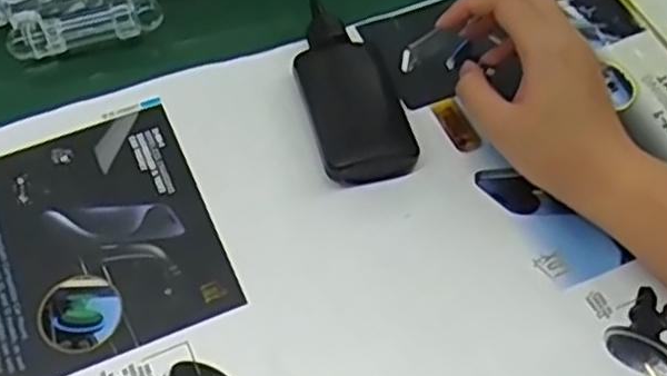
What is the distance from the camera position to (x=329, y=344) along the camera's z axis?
398 millimetres

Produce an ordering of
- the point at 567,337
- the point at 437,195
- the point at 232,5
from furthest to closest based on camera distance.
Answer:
the point at 232,5 → the point at 437,195 → the point at 567,337

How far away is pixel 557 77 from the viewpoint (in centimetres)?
41.2

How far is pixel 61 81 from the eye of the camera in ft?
1.63

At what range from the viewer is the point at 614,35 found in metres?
0.52

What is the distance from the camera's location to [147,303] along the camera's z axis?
0.40 m

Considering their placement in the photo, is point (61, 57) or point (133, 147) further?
point (61, 57)

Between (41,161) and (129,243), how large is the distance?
77 millimetres

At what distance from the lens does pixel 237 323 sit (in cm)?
40.1

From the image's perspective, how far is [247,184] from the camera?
0.44 m

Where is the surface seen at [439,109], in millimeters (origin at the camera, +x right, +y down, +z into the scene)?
(66, -49, 484)

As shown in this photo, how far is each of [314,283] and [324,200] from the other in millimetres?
51

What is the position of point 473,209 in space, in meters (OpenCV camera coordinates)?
(0.080, 0.012, 0.446)

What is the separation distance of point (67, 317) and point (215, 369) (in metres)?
0.08

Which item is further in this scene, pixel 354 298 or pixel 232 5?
pixel 232 5

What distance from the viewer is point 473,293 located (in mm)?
420

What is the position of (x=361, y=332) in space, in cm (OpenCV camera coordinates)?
(1.5, 7.5, 40.4)

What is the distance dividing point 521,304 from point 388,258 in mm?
75

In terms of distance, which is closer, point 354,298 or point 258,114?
point 354,298

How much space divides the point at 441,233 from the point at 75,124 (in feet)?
0.74

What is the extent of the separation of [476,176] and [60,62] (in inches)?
11.11

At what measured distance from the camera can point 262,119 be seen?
46.3 cm

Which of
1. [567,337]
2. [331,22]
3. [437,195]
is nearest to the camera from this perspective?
[567,337]
